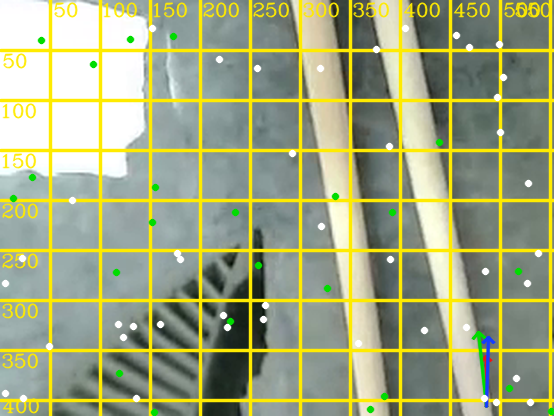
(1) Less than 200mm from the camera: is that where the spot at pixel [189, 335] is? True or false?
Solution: true
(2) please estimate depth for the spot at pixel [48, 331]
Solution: Maybe 172mm.
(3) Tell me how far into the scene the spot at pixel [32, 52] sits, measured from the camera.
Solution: 135mm from the camera.
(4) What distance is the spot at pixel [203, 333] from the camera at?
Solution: Around 108mm.
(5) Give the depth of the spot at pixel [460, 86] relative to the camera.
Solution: 135mm.
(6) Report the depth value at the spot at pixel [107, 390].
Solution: The spot at pixel [107, 390] sits about 98mm away.
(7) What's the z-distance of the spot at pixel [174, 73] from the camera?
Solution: Estimated at 137mm.
